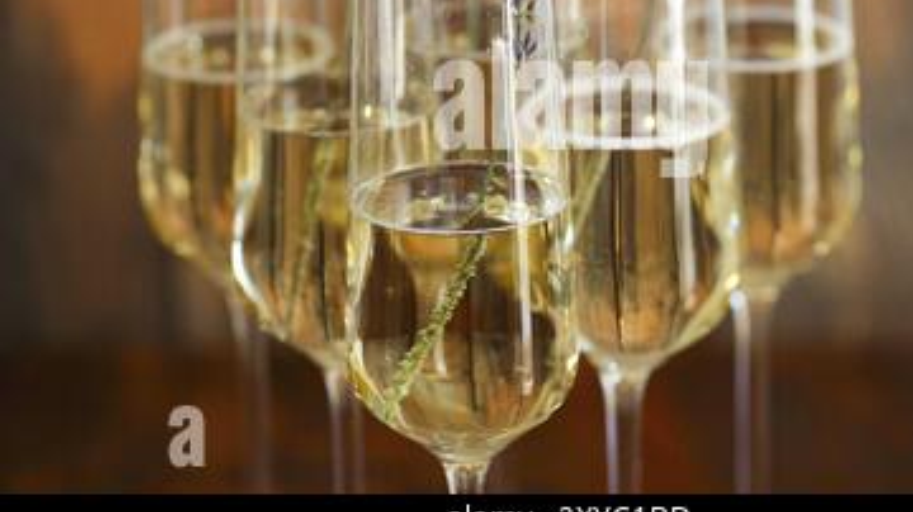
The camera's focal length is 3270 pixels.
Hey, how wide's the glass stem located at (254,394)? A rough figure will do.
0.01 m

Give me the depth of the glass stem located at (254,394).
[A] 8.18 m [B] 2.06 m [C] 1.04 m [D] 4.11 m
C

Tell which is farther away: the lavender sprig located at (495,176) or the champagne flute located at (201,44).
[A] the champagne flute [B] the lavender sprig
A

